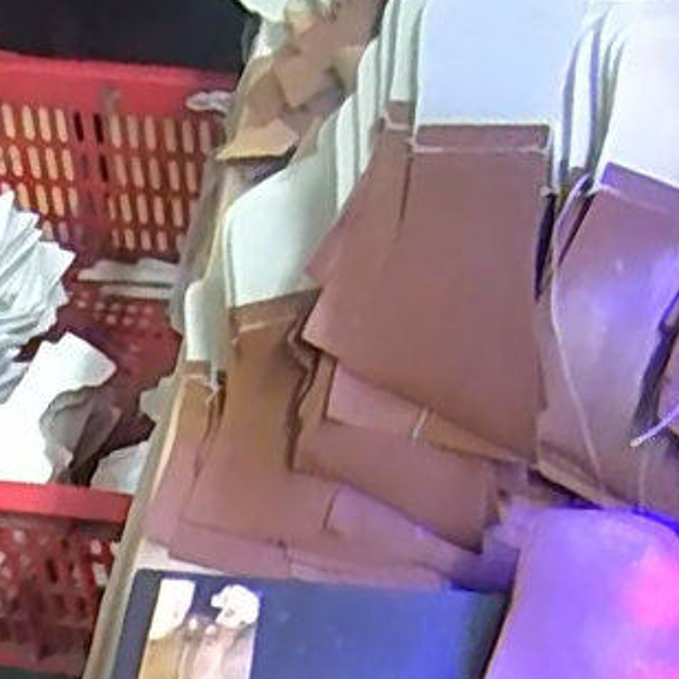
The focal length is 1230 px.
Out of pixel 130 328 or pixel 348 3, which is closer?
pixel 348 3

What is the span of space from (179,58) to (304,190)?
18.96 inches

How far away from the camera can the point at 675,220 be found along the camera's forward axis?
1.269 feet

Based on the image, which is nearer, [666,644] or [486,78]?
[666,644]

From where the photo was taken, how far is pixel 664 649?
0.317m

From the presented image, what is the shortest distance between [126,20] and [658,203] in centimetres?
60.0

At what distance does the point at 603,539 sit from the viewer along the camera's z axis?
0.344 m

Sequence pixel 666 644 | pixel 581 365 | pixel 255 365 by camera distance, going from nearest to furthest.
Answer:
1. pixel 666 644
2. pixel 581 365
3. pixel 255 365

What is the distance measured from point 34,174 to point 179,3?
0.717 ft

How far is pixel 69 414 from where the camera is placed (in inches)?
34.25

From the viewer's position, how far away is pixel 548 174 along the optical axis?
0.387 m

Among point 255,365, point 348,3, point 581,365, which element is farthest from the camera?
point 348,3

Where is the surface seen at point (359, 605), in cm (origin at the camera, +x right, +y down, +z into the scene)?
(0.6, 7.8, 35.7)

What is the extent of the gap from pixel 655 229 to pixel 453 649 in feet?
0.465

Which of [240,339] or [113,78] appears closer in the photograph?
[240,339]

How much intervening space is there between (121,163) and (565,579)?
711 millimetres

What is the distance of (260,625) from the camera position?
13.72 inches

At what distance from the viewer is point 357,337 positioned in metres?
0.401

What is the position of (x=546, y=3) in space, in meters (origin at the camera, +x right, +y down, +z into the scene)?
(0.061, -0.100, 0.386)

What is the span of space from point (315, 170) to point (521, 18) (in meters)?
0.096

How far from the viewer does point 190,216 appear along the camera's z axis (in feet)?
3.345

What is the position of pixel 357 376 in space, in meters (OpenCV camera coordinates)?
(0.005, 0.012, 0.400)

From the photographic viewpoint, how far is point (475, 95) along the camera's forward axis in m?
0.401
